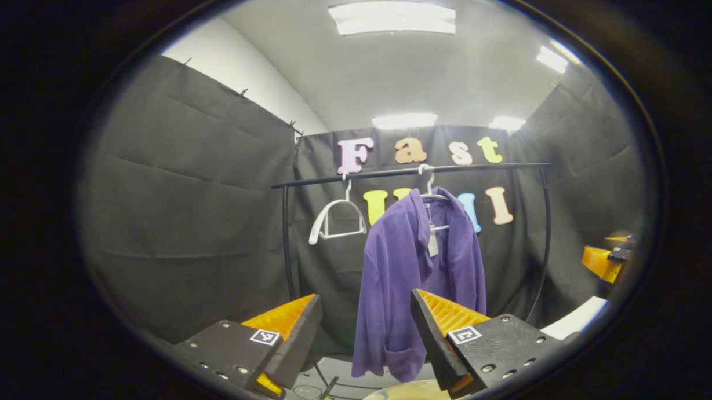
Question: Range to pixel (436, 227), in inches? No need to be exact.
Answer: Roughly 18 inches.

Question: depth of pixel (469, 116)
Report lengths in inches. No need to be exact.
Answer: I'd estimate 98 inches.

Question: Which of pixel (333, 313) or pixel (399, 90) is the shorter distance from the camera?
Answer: The closer one is pixel (333, 313).

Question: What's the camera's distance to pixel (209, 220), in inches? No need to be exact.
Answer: Maybe 27 inches.

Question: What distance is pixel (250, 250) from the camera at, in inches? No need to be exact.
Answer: 35 inches from the camera.

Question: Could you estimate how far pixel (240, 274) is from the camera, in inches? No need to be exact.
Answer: Somewhere near 31 inches.

